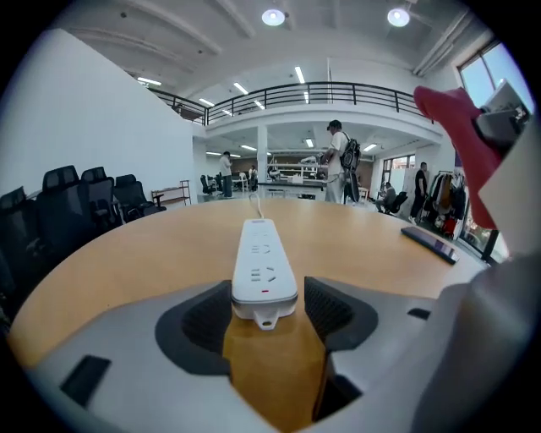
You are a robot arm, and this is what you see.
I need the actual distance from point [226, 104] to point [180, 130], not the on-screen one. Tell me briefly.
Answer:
Best guess: 2.58 metres.
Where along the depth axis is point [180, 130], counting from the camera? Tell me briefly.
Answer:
Close to 2.08 metres.
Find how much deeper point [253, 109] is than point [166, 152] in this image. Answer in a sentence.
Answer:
The gap is 1.64 metres.
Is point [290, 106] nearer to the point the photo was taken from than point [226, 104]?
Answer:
yes
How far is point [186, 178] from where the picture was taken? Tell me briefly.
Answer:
Estimated at 2.47 metres.
